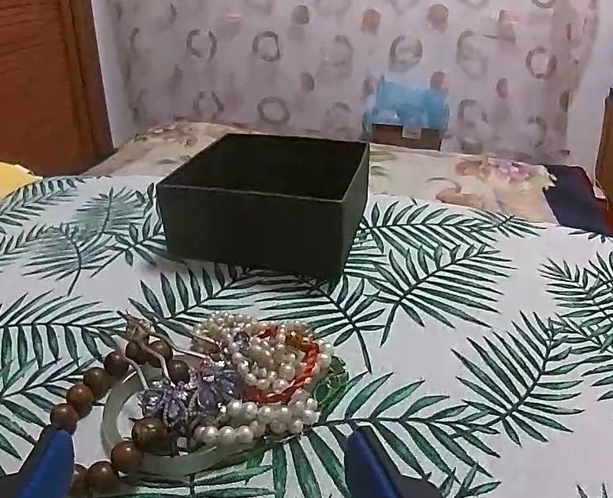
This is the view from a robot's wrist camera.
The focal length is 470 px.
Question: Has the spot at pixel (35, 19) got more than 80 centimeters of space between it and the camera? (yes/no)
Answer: Yes.

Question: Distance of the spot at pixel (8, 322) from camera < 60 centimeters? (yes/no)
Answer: Yes.

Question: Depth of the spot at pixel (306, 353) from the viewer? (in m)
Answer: Approx. 0.212 meters.

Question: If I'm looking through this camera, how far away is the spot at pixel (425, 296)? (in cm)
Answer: Approx. 29.7 centimeters.

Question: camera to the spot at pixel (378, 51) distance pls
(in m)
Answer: Approx. 2.021 meters.

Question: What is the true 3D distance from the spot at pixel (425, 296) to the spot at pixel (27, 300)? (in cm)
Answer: Approx. 26.9 centimeters.

